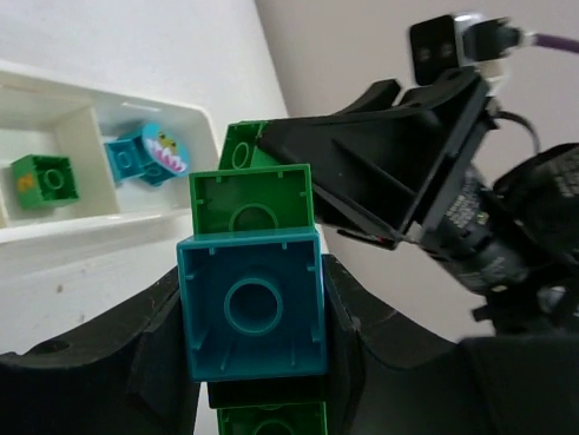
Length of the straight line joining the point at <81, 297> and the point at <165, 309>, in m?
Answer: roughly 0.264 meters
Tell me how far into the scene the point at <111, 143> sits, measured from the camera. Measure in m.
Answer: roughly 0.361 meters
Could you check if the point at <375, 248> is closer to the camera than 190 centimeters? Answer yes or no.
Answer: yes
